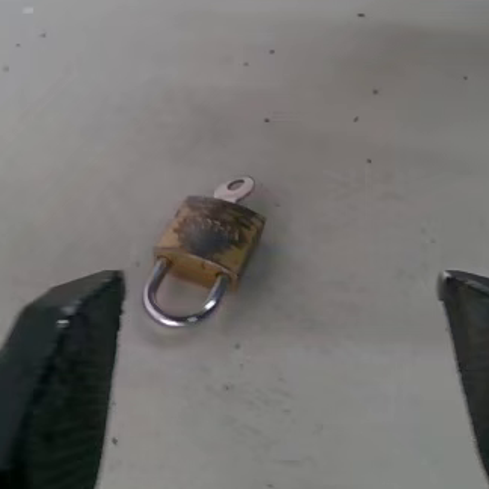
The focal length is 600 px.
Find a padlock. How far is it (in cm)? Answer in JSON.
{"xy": [207, 243], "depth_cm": 15.4}
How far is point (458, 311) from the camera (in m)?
0.095
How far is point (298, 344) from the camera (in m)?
0.148
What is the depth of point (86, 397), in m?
0.078
